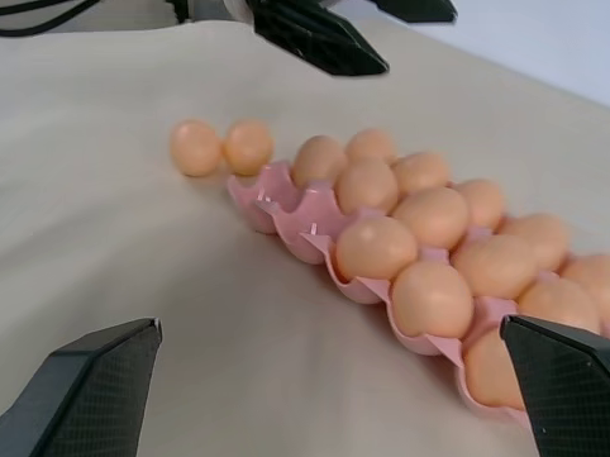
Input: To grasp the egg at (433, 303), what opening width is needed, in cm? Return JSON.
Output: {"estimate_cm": 4.1}
